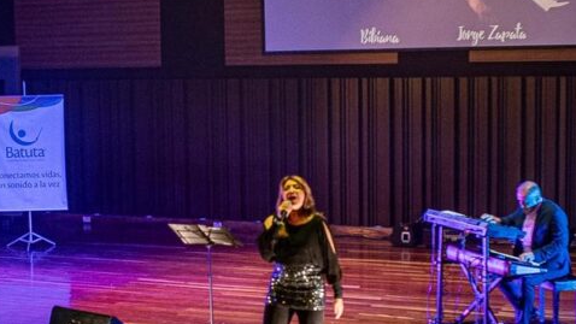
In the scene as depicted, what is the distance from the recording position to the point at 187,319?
10.4 m

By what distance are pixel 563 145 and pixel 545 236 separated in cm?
441

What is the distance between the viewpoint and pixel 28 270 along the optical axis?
12655 millimetres

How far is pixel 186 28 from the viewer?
50.4 feet

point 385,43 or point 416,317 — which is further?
point 385,43

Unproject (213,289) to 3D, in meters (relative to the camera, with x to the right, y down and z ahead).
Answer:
(-0.70, 1.21, 11.63)

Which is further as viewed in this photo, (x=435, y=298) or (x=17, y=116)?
(x=17, y=116)

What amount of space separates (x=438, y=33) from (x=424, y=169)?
1.60m

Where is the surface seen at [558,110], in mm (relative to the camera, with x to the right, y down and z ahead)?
(2925, -556, 13802)

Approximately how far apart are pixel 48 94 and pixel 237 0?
256 cm

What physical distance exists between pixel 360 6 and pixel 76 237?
4.36m

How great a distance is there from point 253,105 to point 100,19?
7.59 feet

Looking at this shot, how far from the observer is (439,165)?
14.5 m

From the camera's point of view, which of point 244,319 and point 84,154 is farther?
point 84,154

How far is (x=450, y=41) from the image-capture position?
14.0 m

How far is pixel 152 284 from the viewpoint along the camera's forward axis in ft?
39.2

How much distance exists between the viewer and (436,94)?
14.3 metres

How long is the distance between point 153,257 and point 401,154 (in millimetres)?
3198

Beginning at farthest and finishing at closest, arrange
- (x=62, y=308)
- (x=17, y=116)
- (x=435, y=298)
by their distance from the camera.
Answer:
(x=17, y=116) → (x=435, y=298) → (x=62, y=308)

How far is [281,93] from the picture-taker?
15048 millimetres

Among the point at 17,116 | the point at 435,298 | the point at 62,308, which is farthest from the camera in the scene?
the point at 17,116

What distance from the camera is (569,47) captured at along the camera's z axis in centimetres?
1354

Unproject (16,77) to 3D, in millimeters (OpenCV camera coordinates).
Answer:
(-3273, -1023, 14759)
